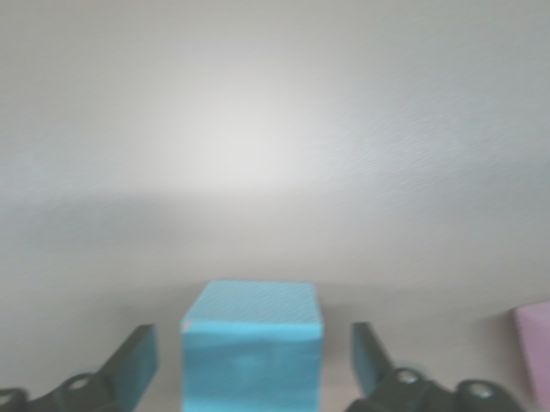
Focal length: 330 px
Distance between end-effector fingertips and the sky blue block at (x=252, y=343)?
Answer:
0.028 metres from the fingertips.
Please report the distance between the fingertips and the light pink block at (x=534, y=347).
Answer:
It's 0.150 metres.
